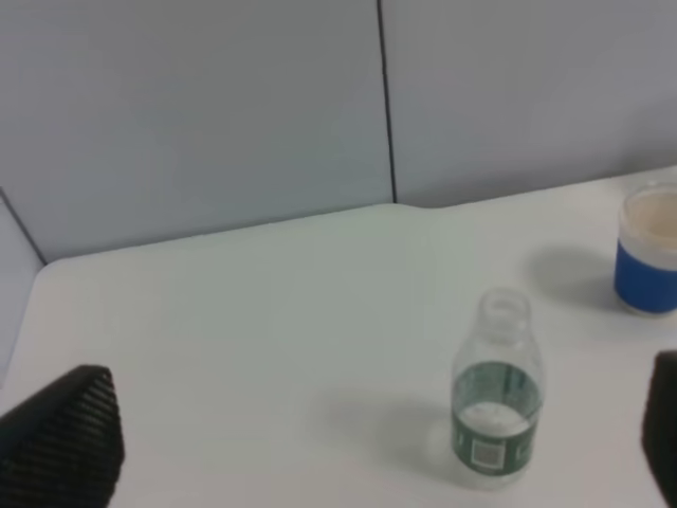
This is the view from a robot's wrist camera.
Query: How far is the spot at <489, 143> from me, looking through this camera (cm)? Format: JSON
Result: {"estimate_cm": 68.3}
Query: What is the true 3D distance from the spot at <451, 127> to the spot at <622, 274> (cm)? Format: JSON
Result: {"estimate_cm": 22.5}
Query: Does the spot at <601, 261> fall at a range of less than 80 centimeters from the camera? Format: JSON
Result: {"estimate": true}
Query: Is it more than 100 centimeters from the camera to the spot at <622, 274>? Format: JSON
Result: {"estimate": false}
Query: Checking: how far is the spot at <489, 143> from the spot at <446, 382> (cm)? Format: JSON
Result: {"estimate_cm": 28.0}
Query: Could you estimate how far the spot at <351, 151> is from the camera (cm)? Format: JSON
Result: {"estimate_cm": 66.7}
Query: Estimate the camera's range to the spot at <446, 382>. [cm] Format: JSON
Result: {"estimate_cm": 53.1}
